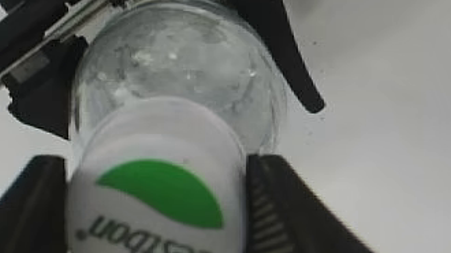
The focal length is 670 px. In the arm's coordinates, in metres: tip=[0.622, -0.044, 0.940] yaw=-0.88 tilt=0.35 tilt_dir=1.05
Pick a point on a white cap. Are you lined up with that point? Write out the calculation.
White cap: at (156, 224)
Where the gripper would land: (158, 206)
Error right in the image ≈ 0.002 m
Error up in the image ≈ 0.004 m
Image right, in the arm's axes = (cos(yaw), sin(yaw)) = (cos(-0.88), sin(-0.88)) = (0.637, -0.771)
Image up, in the arm's axes = (-sin(yaw), cos(yaw)) = (0.771, 0.637)
Move = error right · image right + error up · image up = 0.002 · (0.637, -0.771) + 0.004 · (0.771, 0.637) = (0.004, 0.001) m
Target = tip + move = (0.622, -0.044) + (0.004, 0.001) = (0.626, -0.043) m
Distance to move = √(0.004² + 0.001²) = 0.004 m
Lined up (within 0.02 m)? 0.004 < 0.02, so yes
